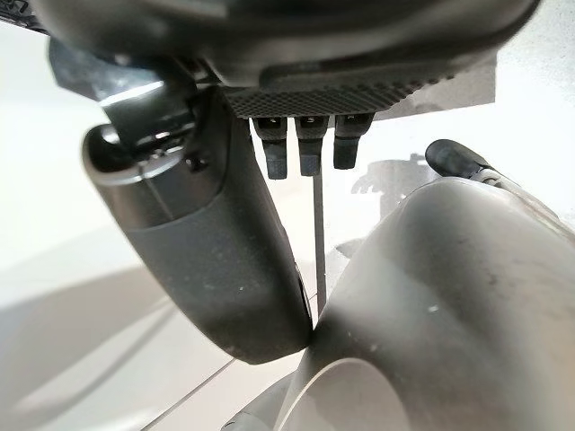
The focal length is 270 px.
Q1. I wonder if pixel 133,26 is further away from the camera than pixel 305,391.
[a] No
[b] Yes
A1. a

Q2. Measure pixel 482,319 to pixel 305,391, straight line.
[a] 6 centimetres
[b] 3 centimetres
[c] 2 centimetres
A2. a

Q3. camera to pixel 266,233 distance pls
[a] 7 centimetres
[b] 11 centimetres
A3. a

